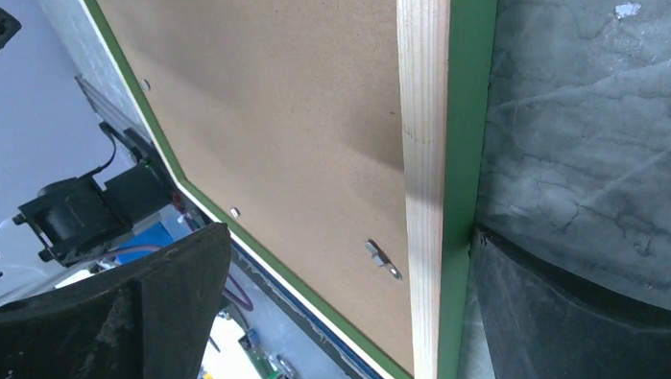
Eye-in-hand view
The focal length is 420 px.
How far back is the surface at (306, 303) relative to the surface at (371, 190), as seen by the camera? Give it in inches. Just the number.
5.8

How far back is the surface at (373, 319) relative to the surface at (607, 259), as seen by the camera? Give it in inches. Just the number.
5.3

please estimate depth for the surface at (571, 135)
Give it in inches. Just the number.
3.9

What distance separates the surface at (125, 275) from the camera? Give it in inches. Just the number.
3.8

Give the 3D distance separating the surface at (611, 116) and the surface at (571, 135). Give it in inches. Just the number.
0.4

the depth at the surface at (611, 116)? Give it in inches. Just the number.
3.5

